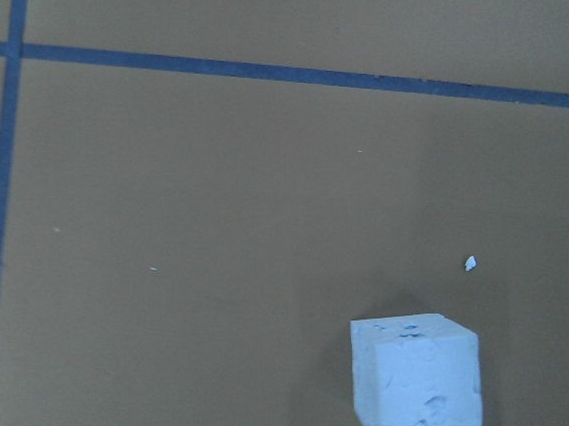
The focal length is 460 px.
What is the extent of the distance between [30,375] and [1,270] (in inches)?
2.77

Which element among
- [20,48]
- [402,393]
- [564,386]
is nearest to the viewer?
[402,393]

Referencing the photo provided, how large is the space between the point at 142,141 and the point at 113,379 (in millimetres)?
156

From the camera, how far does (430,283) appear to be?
0.316 m

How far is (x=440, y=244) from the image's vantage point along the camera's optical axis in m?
0.317

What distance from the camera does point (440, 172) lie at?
31.8cm

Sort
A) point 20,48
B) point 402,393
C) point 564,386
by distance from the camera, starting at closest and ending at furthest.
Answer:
point 402,393
point 20,48
point 564,386

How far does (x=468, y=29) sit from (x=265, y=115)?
0.154m

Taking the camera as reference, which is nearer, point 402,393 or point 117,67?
point 402,393

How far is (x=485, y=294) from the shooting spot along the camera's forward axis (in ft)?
1.044

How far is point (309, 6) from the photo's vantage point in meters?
0.314

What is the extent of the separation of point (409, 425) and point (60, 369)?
21.9 cm

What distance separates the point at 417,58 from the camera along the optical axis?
318mm

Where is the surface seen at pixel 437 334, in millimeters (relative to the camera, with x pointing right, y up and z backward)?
(87, -69, -259)

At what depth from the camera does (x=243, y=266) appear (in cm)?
30.8

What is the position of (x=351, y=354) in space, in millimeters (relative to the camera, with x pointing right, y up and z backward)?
(45, -96, -312)

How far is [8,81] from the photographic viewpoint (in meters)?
0.299

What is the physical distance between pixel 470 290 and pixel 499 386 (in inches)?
2.79

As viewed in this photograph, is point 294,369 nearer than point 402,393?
No

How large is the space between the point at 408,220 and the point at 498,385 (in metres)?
0.132

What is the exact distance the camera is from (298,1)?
313mm

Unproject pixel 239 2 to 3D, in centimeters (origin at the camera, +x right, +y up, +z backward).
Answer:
(-3.0, 14.0, -31.1)

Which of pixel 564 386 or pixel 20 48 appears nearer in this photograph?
pixel 20 48
